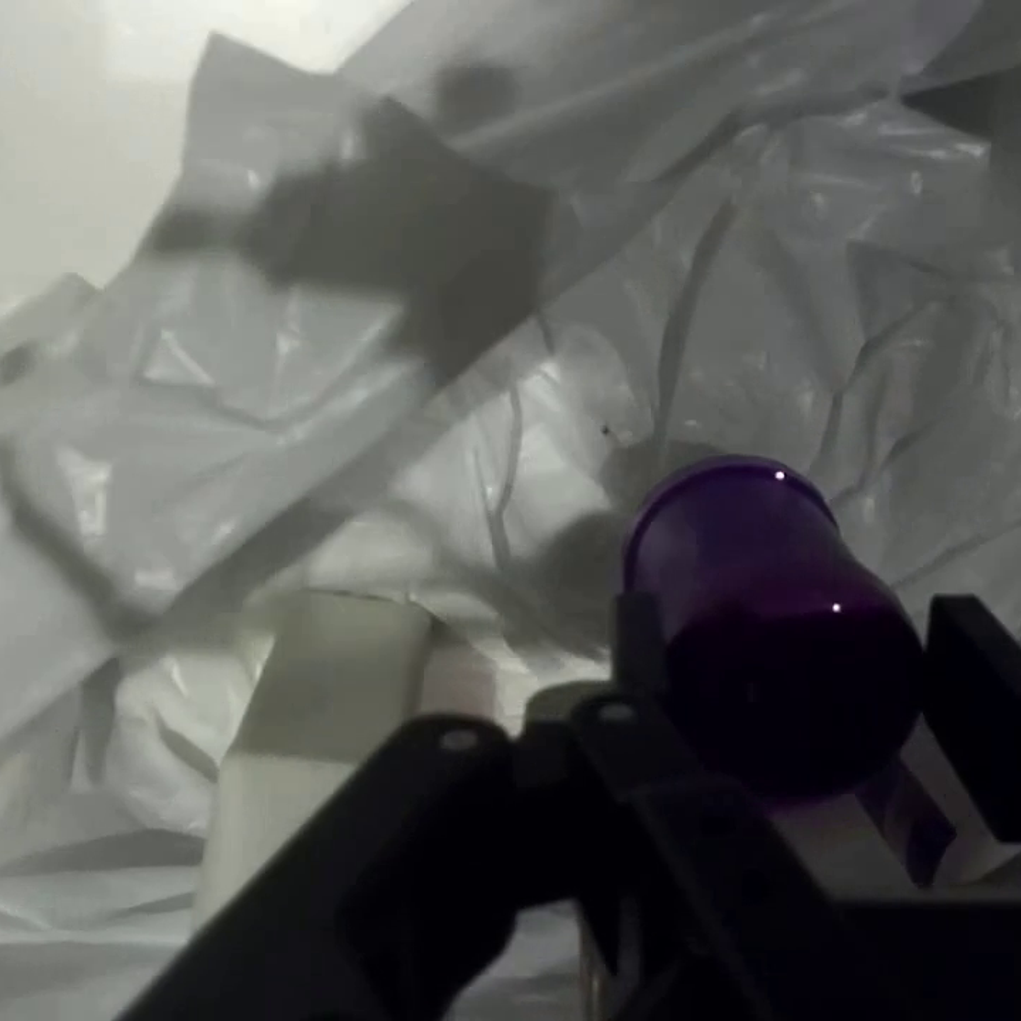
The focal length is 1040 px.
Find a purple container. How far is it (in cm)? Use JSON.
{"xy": [791, 640], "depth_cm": 15.4}
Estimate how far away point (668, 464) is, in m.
0.24
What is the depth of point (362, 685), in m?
0.21
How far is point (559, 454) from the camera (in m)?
0.23
